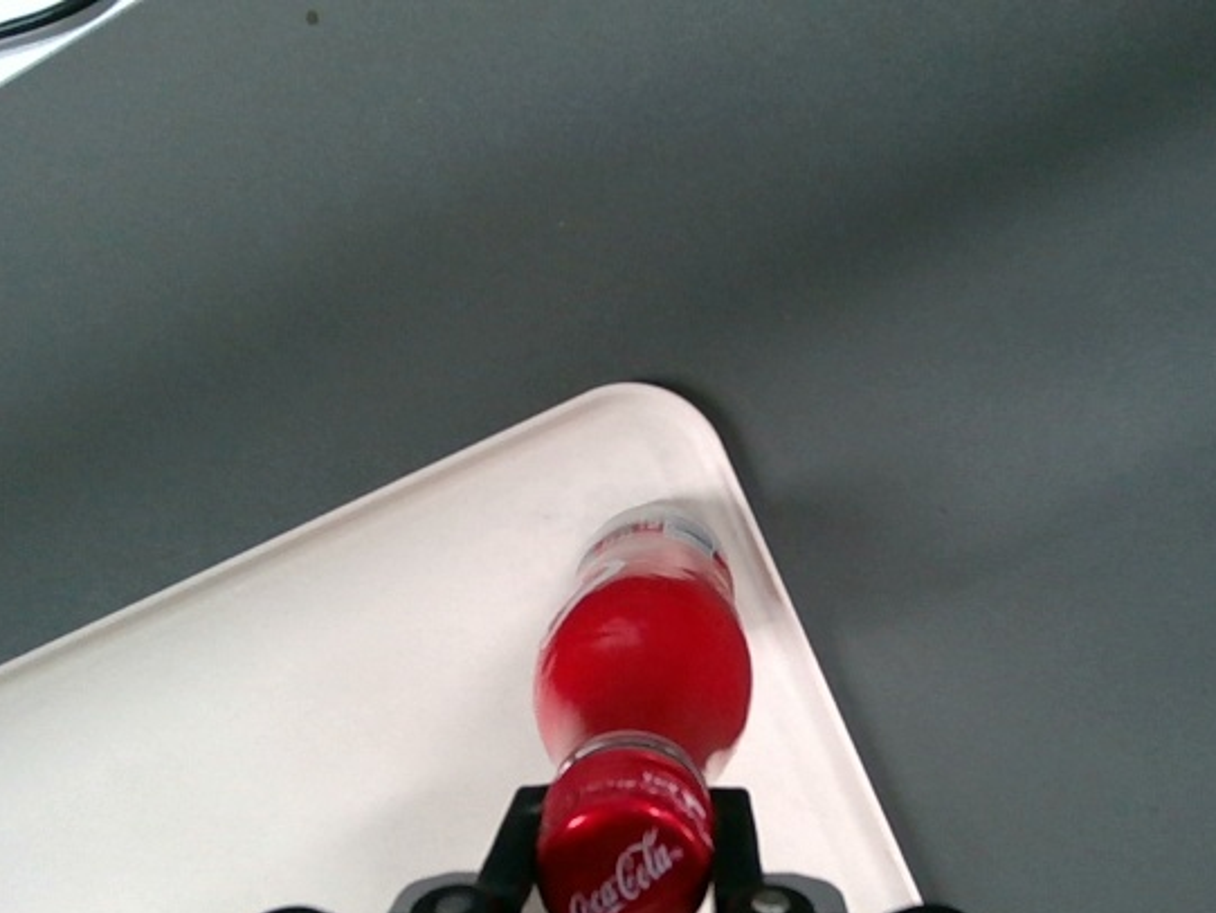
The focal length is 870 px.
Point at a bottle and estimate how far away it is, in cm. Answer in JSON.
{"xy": [643, 669], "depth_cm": 18.2}
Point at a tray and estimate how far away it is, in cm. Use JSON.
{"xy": [297, 729], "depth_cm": 32.2}
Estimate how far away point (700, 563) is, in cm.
23.7
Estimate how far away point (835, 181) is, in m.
0.29
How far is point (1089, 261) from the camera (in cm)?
29.4
